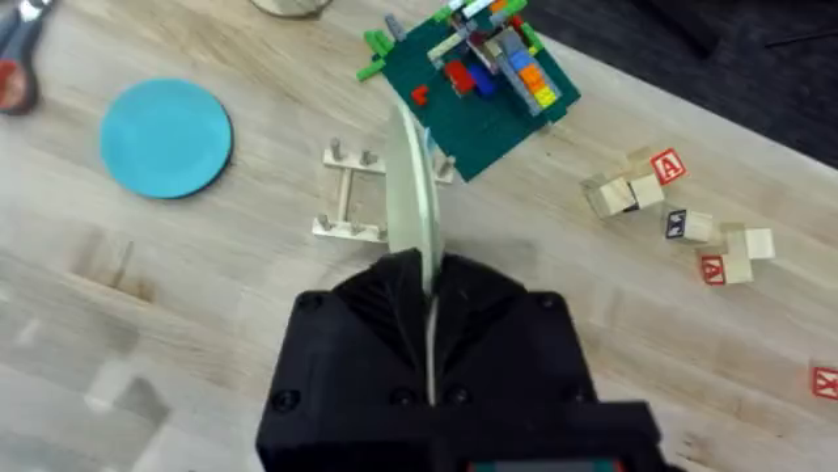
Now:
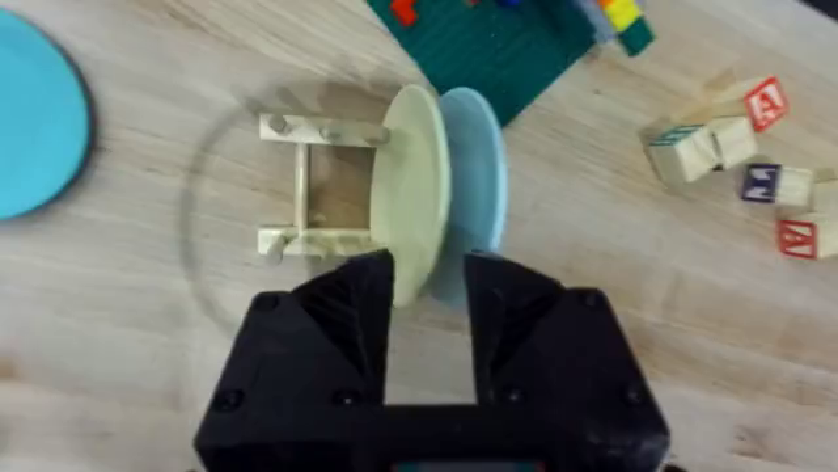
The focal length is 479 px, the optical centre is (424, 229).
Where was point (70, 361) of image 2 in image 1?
[186, 294]
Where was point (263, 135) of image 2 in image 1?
[325, 161]
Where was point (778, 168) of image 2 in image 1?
[685, 212]
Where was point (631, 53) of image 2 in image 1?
[554, 120]
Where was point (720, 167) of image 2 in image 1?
[637, 206]
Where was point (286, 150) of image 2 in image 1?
[338, 174]
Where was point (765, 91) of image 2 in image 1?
[666, 157]
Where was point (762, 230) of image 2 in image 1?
[687, 264]
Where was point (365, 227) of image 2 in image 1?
[383, 226]
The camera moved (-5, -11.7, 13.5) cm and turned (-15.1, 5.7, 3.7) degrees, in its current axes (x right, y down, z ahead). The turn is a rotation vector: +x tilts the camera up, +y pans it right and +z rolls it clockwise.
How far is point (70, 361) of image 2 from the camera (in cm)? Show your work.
In image 1: (186, 294)
Lens distortion: small
Without the rotation = (186, 294) rotated by (15.1, -5.7, -3.7) degrees = (126, 185)
Parallax in y = 185 - 361 = -176 px
Pixels from centre = 185 - 229 = -44 px
Depth = (focal length · move down - pixels from centre · move ahead) / parallax = (479 · (-11.7) - (-44) · 13.5) / (-176) = (-5604.3 - (-594)) / (-176) = -5010.3 / (-176) = 28.5 cm
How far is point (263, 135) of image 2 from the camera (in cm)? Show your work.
In image 1: (325, 161)
Lens distortion: small
Without the rotation = (325, 161) rotated by (15.1, -5.7, -3.7) degrees = (255, 29)
Parallax in y = 29 - 135 = -106 px
Pixels from centre = 29 - 229 = -200 px
Depth = (focal length · move down - pixels from centre · move ahead) / parallax = (479 · (-11.7) - (-200) · 13.5) / (-106) = (-5604.3 - (-2700)) / (-106) = -2904.3 / (-106) = 27.4 cm
